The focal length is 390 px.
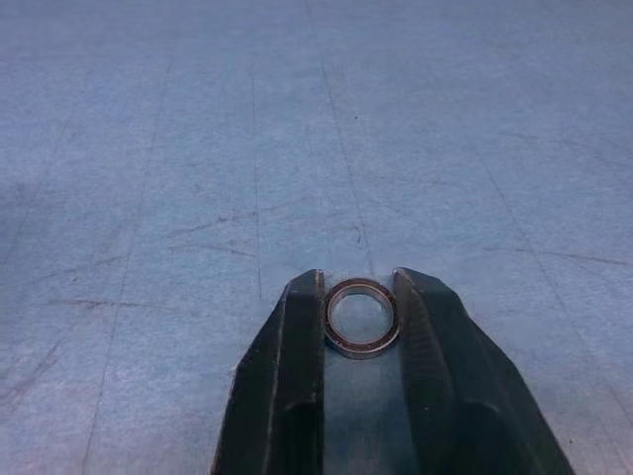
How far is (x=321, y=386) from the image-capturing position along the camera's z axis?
0.220ft

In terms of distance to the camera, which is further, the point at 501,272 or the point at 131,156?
the point at 131,156

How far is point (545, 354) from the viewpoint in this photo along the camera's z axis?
0.10 meters

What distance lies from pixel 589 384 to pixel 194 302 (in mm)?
100

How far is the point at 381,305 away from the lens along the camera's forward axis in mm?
102

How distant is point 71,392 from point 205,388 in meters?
0.03

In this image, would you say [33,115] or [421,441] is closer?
[421,441]

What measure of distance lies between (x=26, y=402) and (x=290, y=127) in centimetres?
11.8

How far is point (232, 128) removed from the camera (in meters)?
0.15

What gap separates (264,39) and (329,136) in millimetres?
86

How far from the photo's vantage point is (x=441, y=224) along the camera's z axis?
123mm

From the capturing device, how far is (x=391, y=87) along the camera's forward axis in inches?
6.65

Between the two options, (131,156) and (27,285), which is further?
(131,156)

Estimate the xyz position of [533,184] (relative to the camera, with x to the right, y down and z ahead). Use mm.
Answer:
(75, -19, 131)

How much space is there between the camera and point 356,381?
0.306 feet

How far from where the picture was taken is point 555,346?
9.8 cm

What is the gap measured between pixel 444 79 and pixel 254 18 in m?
0.11

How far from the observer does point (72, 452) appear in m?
0.08

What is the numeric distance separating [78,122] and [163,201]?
65 mm

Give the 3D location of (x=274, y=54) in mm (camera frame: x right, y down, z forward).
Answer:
(-18, -89, 189)

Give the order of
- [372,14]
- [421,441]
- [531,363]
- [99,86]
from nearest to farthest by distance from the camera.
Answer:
1. [421,441]
2. [531,363]
3. [99,86]
4. [372,14]

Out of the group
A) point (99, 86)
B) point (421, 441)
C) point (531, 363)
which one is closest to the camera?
point (421, 441)

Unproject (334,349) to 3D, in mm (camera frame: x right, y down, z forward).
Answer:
(6, 27, 96)
